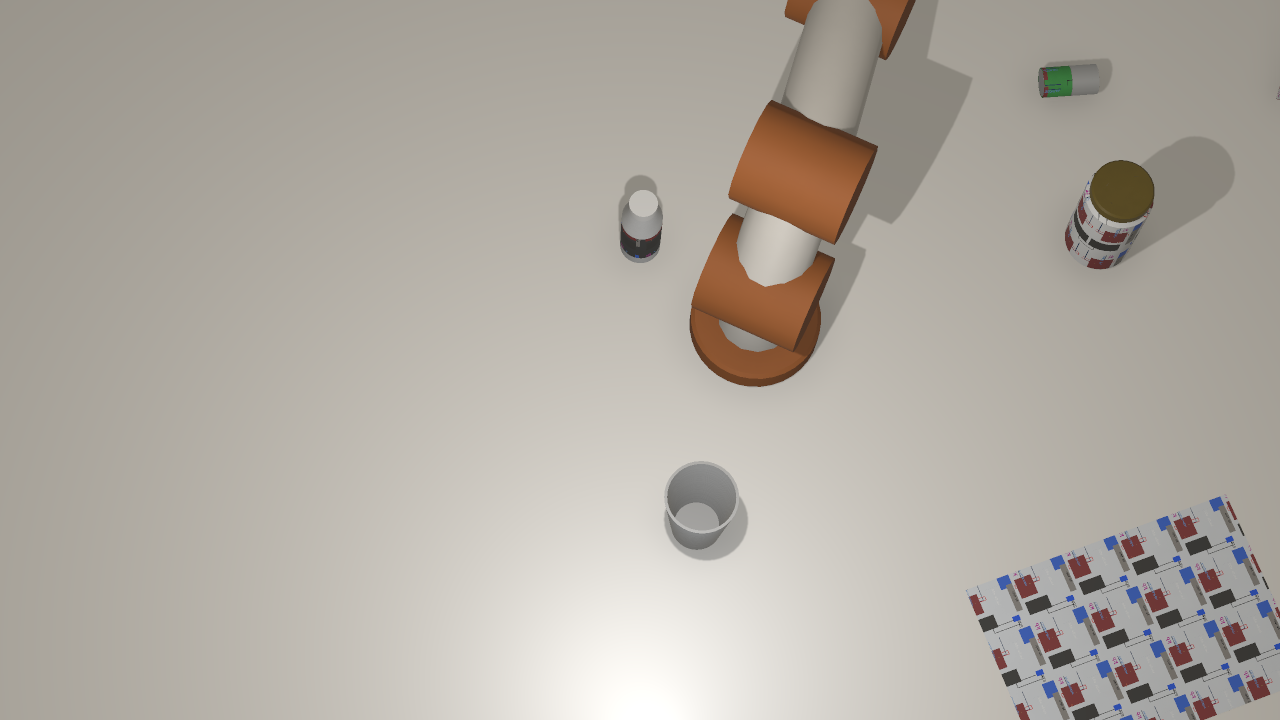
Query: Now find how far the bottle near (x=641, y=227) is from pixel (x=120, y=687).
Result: Approximately 71 cm
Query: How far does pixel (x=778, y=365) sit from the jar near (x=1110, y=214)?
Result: Approximately 38 cm
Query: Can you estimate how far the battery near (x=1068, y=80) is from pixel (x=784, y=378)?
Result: Approximately 46 cm
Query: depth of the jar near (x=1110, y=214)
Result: Approximately 284 cm
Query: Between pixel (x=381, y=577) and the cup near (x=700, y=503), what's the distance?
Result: Approximately 34 cm
